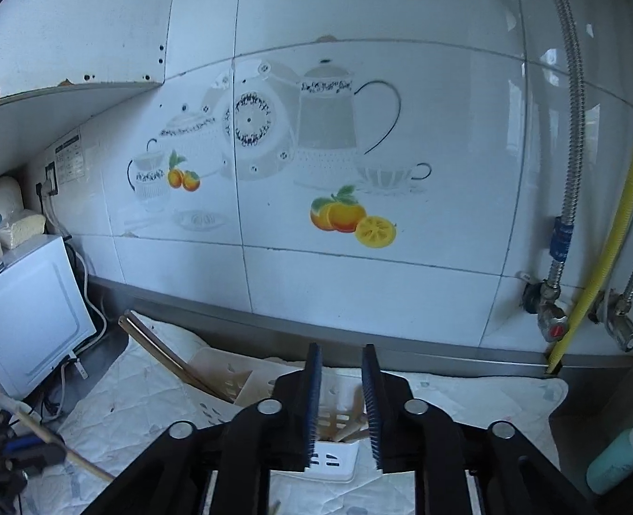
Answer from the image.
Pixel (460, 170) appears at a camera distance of 26.5 cm.
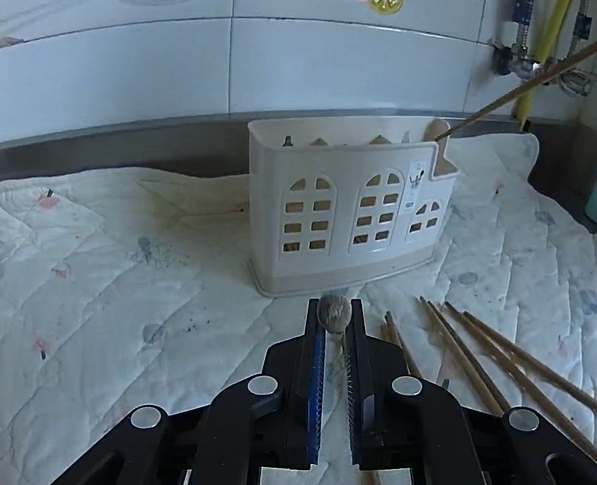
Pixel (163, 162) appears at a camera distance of 38.8 cm.
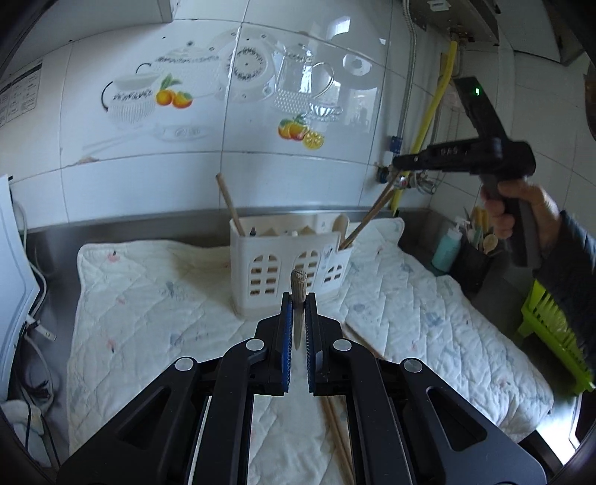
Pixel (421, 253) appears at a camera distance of 65.2 cm.
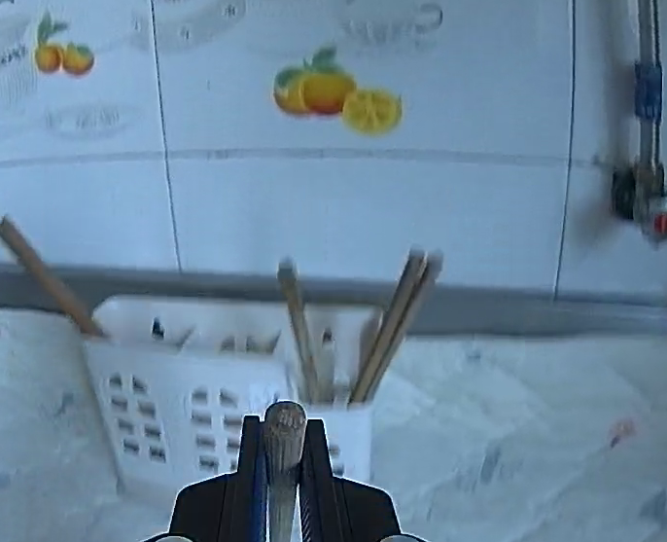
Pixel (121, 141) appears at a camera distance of 49.5 cm.
